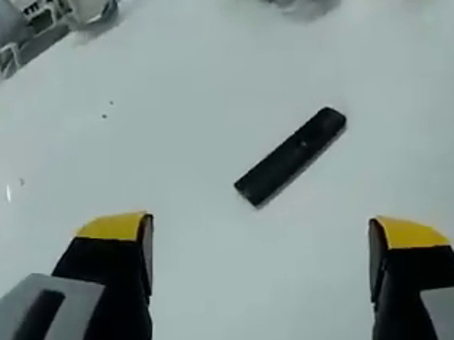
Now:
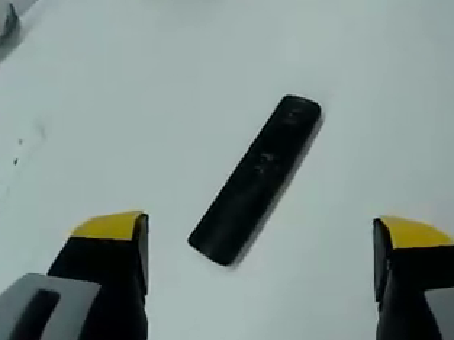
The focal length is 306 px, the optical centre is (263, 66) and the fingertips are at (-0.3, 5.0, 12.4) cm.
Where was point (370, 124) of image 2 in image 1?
[378, 138]
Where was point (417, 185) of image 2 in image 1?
[400, 186]
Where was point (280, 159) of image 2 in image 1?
[308, 148]
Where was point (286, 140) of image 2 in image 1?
[317, 135]
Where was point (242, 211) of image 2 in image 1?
[276, 174]
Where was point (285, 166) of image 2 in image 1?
[308, 154]
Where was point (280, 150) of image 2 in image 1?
[311, 142]
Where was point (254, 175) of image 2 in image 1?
[291, 153]
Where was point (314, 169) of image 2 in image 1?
[330, 159]
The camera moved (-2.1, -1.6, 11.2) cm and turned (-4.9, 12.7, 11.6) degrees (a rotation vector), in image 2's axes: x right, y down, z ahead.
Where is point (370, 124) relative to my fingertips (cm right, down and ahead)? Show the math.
Match in image 1: (378, 138)
Lens distortion: too large to triangulate
Estimated depth: about 23.9 cm
Right of the camera: about 8.8 cm
Down from the camera: about 4.8 cm
Offset = (right, down, depth) - fingertips = (8.8, 4.8, 23.9) - (-0.3, 5.0, 12.4) = (9.1, -0.2, 11.5) cm
Between the fingers? no
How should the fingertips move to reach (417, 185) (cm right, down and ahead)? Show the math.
Match in image 1: (400, 186)
Lens distortion: significant, but it mostly cancels in the depth
Without the rotation = (400, 186) rotated by (4.9, -12.7, -11.6) degrees = (339, 129)
Disparity in x = 339 - 417 = -78 px
Pixels from centre = 339 - 263 = 76 px
Depth = (focal length * move right - pixels from centre * move ahead) / disparity = (306 * (-2.1) - 76 * 11.2) / (-78) = (-642.6 - 851.2) / (-78) = -1493.8 / (-78) = 19.2 cm
Right of the camera: about 11.3 cm
Down from the camera: about 8.6 cm
Offset = (right, down, depth) - fingertips = (11.3, 8.6, 19.2) - (-0.3, 5.0, 12.4) = (11.6, 3.6, 6.8) cm
Between the fingers? no
